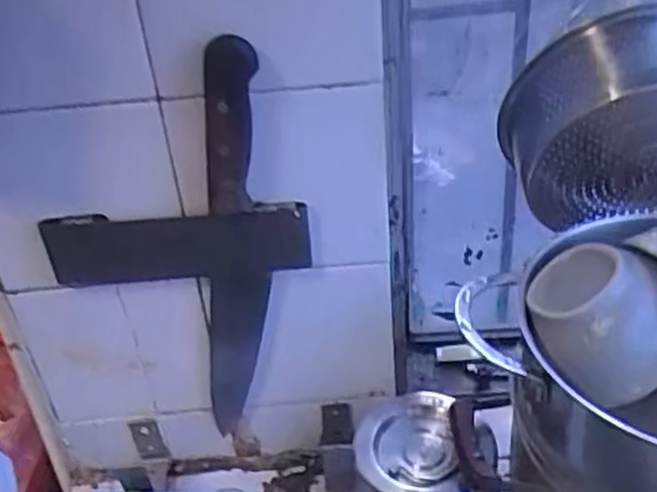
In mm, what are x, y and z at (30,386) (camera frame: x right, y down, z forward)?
(-259, 122, 663)

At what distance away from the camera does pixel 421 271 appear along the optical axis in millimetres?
759

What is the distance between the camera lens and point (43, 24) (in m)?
0.495

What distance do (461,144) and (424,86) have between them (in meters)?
0.065

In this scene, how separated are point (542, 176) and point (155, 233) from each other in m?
0.302

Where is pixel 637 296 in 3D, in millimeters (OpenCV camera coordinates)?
(203, 33, 497)

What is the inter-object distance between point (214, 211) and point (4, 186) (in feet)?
0.489

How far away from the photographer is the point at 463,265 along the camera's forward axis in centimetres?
74.9

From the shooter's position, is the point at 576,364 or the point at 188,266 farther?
the point at 188,266

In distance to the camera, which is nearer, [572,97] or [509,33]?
[572,97]

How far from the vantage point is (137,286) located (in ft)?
1.951

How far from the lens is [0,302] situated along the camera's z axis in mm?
610

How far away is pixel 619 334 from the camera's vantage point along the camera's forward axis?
49.2 cm

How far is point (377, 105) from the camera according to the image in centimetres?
52.9

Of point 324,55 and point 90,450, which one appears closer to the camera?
point 324,55

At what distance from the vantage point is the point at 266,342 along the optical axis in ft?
2.118

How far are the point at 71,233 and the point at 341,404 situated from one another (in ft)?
0.908

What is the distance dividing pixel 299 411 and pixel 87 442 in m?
0.196

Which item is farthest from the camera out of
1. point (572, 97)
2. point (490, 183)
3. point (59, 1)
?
point (490, 183)

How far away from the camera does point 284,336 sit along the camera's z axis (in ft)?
2.127

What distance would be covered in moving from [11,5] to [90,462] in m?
0.421

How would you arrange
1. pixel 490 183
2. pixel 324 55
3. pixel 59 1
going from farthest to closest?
pixel 490 183 > pixel 324 55 > pixel 59 1

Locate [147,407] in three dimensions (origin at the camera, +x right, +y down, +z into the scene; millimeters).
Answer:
(-159, 142, 671)
